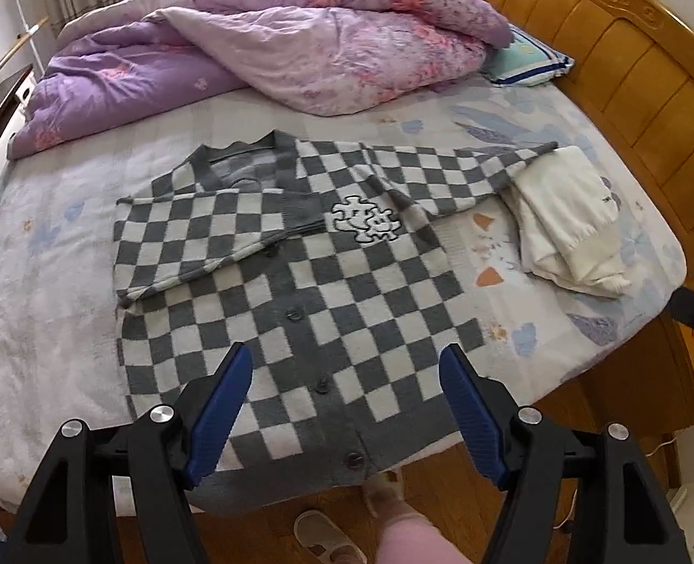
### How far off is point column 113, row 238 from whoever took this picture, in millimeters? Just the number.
501

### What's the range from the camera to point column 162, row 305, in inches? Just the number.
18.8

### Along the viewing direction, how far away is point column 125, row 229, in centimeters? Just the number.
50.9

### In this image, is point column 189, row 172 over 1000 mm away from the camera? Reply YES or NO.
NO.

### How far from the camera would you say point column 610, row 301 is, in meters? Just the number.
0.571

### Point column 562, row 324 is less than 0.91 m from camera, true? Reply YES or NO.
YES.

